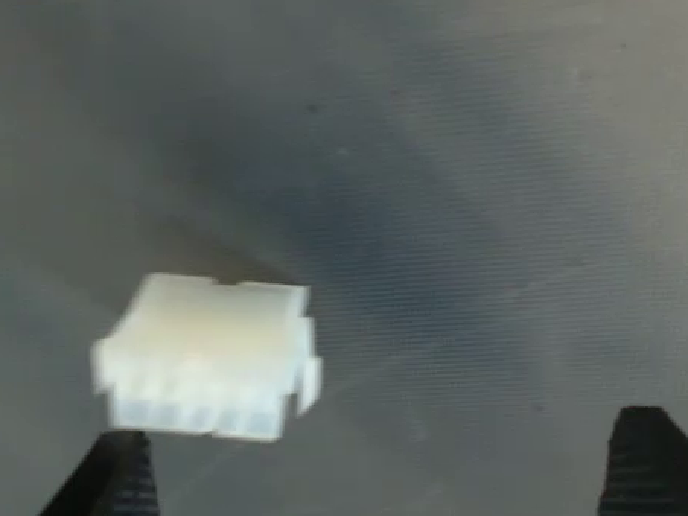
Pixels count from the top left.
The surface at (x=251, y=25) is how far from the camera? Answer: About 4.8 inches from the camera.
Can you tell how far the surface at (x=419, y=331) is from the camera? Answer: Around 5.6 inches.
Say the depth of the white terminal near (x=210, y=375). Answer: About 4.8 inches from the camera.
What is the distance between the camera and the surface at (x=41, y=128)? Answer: I'd estimate 5.2 inches.
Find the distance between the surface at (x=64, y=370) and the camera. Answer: Around 6.0 inches.
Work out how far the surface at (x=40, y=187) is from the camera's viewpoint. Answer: Looks like 5.4 inches.
